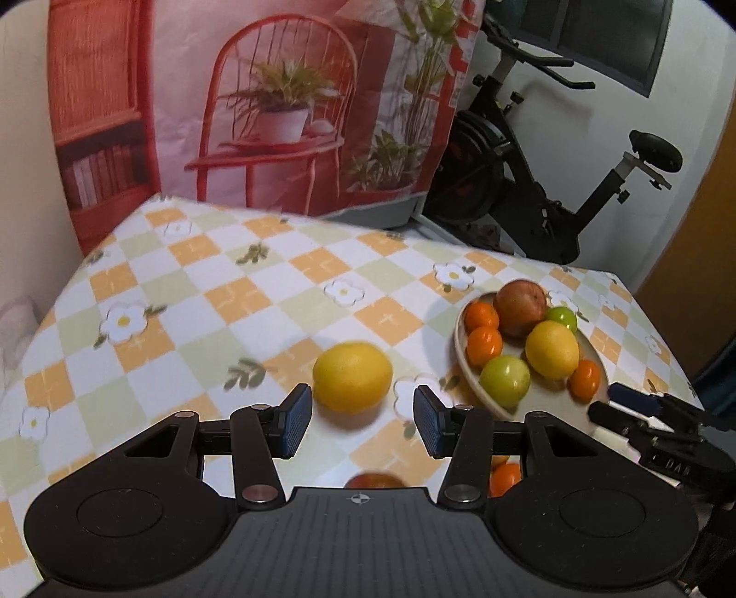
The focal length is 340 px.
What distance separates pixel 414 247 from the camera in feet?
1.54

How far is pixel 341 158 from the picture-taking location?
932 mm

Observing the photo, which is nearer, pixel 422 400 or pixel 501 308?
pixel 422 400

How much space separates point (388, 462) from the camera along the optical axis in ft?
0.80

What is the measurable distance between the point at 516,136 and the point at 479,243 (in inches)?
21.07

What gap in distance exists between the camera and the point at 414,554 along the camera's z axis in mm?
44

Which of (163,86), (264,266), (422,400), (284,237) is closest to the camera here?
(422,400)

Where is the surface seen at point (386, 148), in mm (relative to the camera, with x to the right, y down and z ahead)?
(80, -523, 1021)

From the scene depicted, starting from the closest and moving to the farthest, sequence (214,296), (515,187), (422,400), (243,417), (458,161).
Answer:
1. (243,417)
2. (422,400)
3. (214,296)
4. (515,187)
5. (458,161)

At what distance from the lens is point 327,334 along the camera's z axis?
32.5 cm

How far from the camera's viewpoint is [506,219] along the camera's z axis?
4.093 feet

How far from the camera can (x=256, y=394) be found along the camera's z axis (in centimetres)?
26.4

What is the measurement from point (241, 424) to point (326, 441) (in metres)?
0.17

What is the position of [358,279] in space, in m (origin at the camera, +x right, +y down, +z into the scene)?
(-0.004, -0.036, 0.392)

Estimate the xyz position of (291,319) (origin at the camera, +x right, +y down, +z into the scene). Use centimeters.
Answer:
(-6.8, 0.8, 33.0)

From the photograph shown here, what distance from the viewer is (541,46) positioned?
3.384 ft

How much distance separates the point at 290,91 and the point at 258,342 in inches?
26.09

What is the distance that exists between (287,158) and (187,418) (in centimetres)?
83.7

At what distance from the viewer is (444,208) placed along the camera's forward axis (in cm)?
141.0

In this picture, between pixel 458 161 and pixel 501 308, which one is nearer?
pixel 501 308

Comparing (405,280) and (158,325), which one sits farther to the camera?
(405,280)

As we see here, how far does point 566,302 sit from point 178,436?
1.684ft

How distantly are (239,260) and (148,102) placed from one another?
17.33 inches
